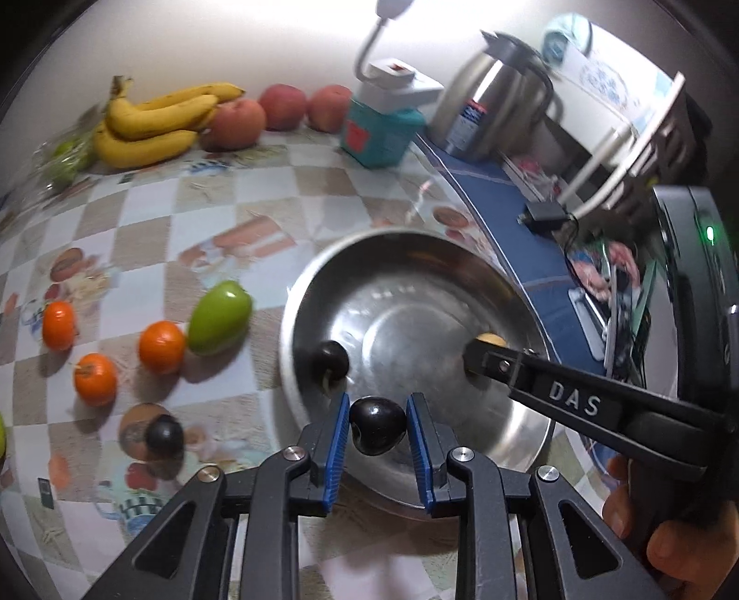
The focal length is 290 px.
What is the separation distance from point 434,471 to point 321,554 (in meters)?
0.138

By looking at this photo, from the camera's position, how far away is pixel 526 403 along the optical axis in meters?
0.088

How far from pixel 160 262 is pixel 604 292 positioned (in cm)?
60.1

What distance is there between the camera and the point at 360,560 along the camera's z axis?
0.128 m

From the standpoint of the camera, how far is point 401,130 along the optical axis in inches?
12.14

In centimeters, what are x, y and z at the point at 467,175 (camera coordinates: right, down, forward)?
(16.5, -21.6, 43.4)

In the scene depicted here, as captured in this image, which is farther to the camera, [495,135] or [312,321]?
[495,135]

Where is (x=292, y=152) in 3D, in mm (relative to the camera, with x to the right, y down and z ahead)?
(-98, -191, 323)

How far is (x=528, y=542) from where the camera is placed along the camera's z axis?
0.046 metres

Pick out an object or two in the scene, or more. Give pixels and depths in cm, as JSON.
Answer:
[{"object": "green fruit", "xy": [220, 318], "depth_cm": 16.2}, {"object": "checkered desk", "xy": [152, 216], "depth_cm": 21.7}, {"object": "steel bowl", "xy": [532, 432], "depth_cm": 19.4}]

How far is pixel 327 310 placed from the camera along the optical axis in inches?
8.43

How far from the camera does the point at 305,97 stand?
33.6cm

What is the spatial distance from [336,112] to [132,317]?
364 millimetres

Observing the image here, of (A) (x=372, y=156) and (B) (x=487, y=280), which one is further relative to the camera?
(A) (x=372, y=156)

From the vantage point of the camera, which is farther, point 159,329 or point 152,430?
point 159,329

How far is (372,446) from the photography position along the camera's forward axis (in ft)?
0.363

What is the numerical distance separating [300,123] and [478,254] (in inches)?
12.67

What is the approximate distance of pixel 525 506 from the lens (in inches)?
2.21
